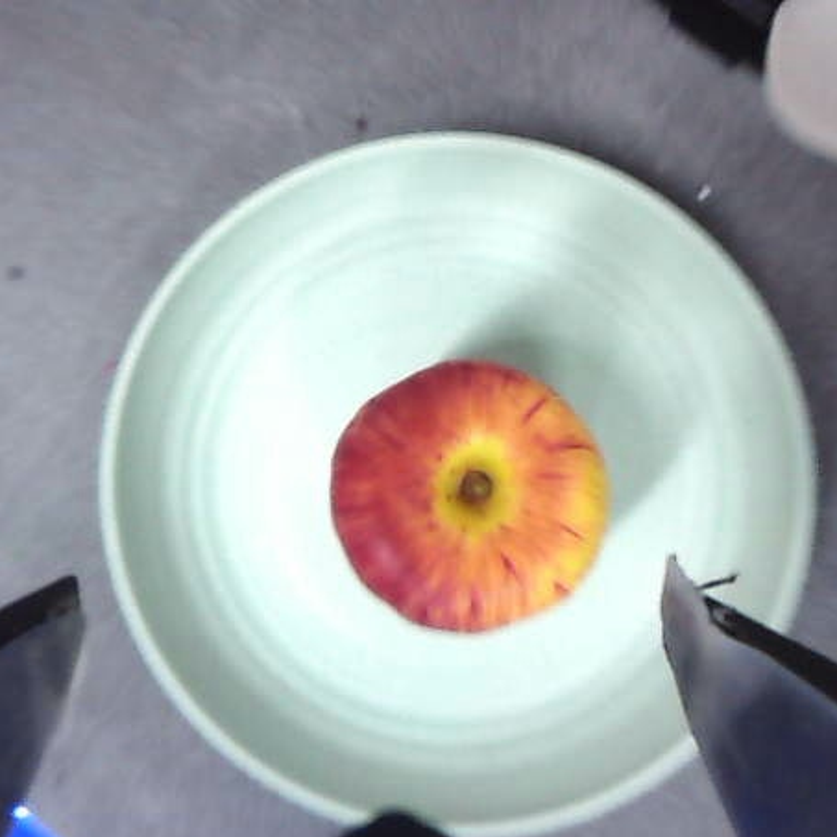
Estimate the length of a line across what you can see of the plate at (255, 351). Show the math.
Actual size ≈ 20.2 cm
Opposite edges: (239, 768), (666, 201)
Apparent size = √((666 − 239)² + (768 − 201)²) = 710 px
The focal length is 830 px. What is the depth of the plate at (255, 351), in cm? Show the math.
Distance = focal length × actual size / apparent size = 830 × 20.2 / 710 = 23.6 cm
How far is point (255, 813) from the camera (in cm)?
27.7
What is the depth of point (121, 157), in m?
0.267
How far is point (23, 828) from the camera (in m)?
0.288
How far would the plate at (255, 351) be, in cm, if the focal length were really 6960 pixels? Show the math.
Distance = focal length × actual size / apparent size = 6960 × 20.2 / 710 = 198.0 cm
